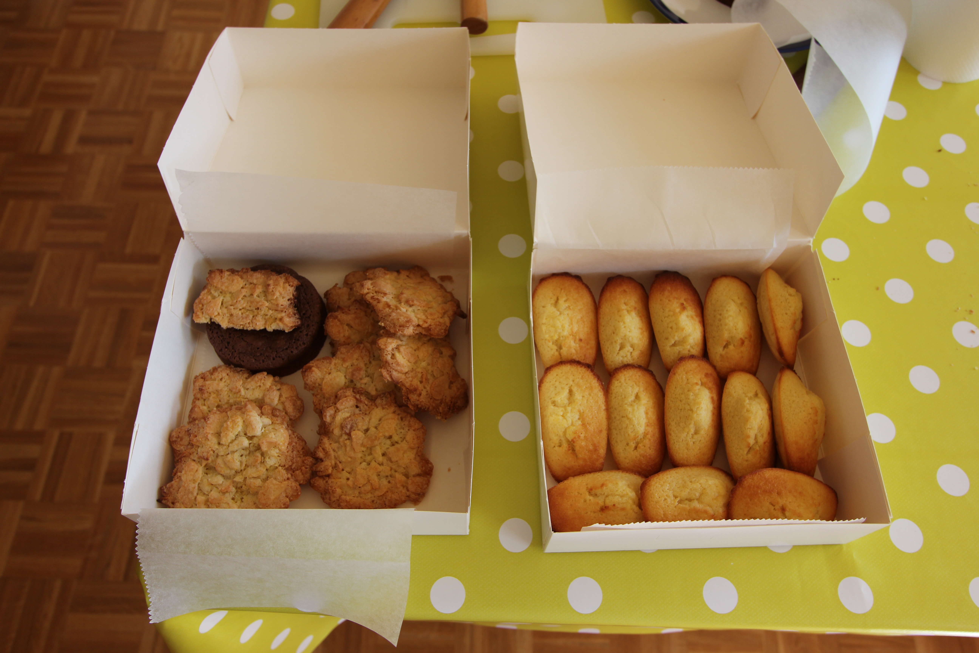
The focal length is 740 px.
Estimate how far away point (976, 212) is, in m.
0.520
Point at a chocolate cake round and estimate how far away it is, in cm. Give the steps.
Pixel: (275, 342)
Endpoints: (223, 362), (325, 308)
Apparent size = sqrt((325 - 223)^2 + (362 - 308)^2) = 115 px
Actual size ≈ 7.4 cm
Depth = focal length * actual size / apparent size = 740 * 7.4 / 115 = 47.6 cm
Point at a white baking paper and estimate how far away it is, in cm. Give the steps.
Pixel: (279, 563)
Endpoints: (136, 553), (408, 569)
Apparent size = sqrt((408 - 136)^2 + (569 - 553)^2) = 272 px
Actual size ≈ 14.0 cm
Depth = focal length * actual size / apparent size = 740 * 14.0 / 272 = 38.1 cm
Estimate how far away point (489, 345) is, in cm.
47.5
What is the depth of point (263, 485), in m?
0.435
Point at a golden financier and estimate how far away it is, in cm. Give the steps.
Pixel: (573, 419)
Endpoints: (569, 360), (576, 475)
Apparent size = sqrt((576 - 569)^2 + (475 - 360)^2) = 115 px
Actual size ≈ 6.9 cm
Depth = focal length * actual size / apparent size = 740 * 6.9 / 115 = 44.4 cm
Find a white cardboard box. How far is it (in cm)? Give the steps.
Pixel: (696, 215)
Endpoints: (618, 27), (814, 540)
Apparent size = sqrt((814 - 618)^2 + (540 - 27)^2) = 549 px
Actual size ≈ 35.6 cm
Depth = focal length * actual size / apparent size = 740 * 35.6 / 549 = 48.0 cm
